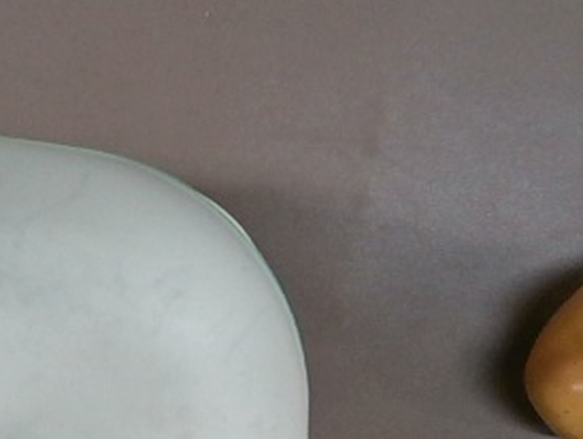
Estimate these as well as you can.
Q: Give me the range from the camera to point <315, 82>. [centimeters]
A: It's about 33.6 centimeters away.
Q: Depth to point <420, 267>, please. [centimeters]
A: Around 33.8 centimeters.
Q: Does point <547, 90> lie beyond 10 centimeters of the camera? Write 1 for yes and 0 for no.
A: 1
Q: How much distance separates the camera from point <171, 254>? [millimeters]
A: That's 158 millimeters.
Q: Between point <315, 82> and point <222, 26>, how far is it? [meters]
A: Approximately 0.044 meters.
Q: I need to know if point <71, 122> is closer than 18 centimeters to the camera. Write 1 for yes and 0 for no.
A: 0
